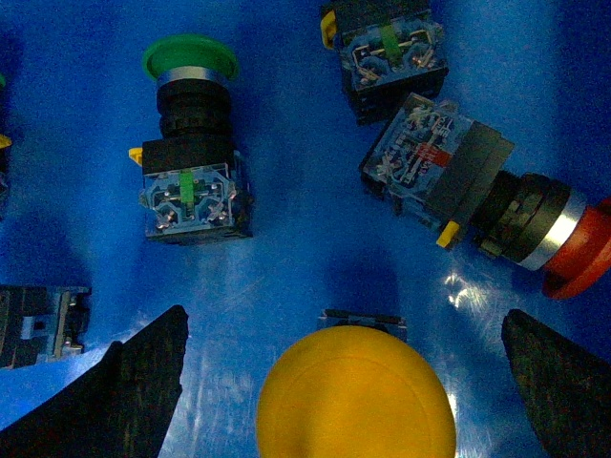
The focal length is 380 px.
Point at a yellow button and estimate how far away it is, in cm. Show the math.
Pixel: (355, 400)
Edges: (262, 391), (444, 391)
Apparent size = 444 − 262 = 182 px
Physical size ≈ 3.6 cm
Distance = focal length × physical size ÷ apparent size = 380 × 3.6 ÷ 182 = 7.5 cm
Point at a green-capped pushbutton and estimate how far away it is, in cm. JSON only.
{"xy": [191, 62], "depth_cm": 14.6}
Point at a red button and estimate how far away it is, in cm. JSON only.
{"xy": [584, 249], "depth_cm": 10.9}
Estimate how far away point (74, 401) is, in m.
0.066
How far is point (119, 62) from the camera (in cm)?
18.9
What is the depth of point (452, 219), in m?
0.120
